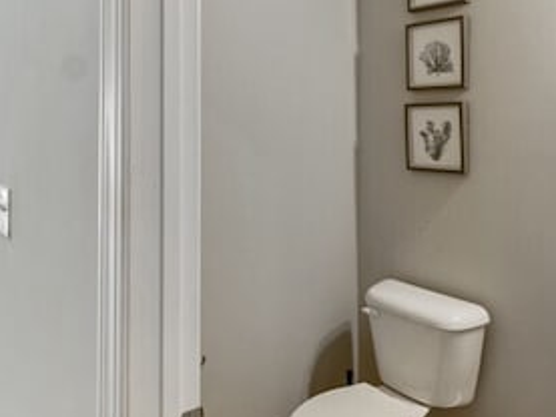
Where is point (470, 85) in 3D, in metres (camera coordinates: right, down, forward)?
(0.68, -0.44, 2.24)

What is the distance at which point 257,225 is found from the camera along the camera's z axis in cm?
243

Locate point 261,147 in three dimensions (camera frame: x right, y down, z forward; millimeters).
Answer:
(-66, -240, 2433)

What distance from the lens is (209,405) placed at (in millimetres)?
2303

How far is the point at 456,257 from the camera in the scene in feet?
7.58

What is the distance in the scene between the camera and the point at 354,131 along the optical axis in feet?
8.86

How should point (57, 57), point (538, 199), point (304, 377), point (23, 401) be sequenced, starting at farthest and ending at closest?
point (304, 377) > point (538, 199) > point (23, 401) > point (57, 57)

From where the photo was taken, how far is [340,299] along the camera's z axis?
2.69 m

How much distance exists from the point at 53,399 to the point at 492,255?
1.60 meters

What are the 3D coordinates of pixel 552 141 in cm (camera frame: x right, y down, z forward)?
(88, -22, 203)

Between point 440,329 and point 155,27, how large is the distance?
5.33 feet

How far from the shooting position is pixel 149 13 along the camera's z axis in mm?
822

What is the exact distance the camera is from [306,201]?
2561 mm

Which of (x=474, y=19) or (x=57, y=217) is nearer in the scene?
(x=57, y=217)

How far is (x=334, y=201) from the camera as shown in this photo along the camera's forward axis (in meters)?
2.66

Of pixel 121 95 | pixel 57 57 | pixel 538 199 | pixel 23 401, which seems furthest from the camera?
pixel 538 199

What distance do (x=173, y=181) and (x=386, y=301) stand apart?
1588 mm

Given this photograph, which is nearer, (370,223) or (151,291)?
(151,291)

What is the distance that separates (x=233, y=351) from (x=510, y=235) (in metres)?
1.10

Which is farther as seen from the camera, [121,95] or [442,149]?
[442,149]

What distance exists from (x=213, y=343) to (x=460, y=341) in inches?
34.9

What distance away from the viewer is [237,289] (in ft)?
7.82

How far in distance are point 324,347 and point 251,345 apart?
0.38 metres
